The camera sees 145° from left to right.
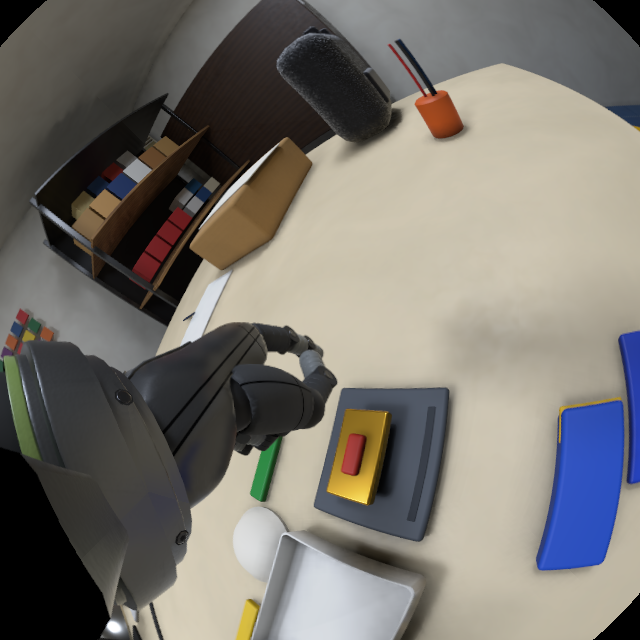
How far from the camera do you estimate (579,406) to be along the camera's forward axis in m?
0.11

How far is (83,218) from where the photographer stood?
119.3 centimetres

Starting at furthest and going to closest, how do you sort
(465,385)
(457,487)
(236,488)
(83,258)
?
(83,258) > (236,488) > (465,385) > (457,487)

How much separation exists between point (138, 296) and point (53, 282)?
1.07m

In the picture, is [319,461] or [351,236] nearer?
[319,461]

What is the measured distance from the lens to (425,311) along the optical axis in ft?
0.94

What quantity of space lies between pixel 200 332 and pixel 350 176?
0.67 meters

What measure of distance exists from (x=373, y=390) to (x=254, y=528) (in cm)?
24.0

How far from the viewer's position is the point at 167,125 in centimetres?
181.8

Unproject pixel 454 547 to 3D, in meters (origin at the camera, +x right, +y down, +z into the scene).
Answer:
(0.116, 0.196, 0.133)

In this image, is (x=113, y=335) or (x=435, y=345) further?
(x=113, y=335)

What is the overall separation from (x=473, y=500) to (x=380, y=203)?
0.50 metres

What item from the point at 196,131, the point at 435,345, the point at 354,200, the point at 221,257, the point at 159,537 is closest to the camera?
the point at 159,537

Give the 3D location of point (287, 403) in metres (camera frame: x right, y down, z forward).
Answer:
(-0.011, 0.028, 0.082)

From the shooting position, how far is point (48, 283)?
1.50 meters

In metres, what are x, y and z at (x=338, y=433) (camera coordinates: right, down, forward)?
(0.021, 0.126, 0.263)

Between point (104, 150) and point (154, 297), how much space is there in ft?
5.22

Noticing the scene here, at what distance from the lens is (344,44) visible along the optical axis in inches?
19.92

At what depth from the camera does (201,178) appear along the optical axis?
9.970 ft

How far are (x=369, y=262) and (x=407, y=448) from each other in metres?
0.29

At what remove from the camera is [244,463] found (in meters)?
0.35

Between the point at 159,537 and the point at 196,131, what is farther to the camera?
the point at 196,131

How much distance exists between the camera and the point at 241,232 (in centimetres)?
74.4
